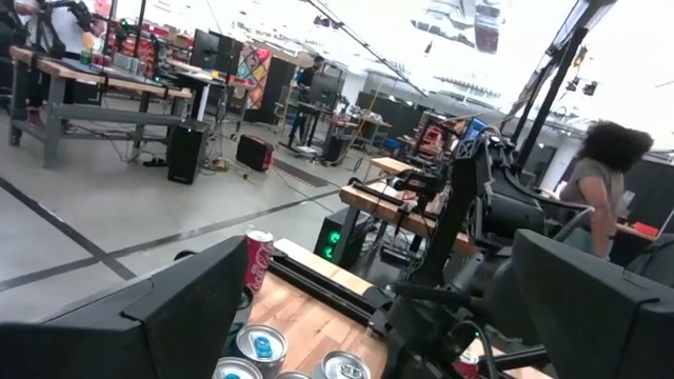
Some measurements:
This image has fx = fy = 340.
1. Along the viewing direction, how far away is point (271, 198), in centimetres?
394.0 centimetres
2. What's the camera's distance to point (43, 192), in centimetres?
255.8 centimetres
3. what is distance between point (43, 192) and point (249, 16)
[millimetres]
4190 millimetres
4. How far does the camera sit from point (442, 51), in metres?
5.117 metres
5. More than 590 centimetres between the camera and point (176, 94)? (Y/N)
N
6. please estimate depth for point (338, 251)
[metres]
2.087 metres
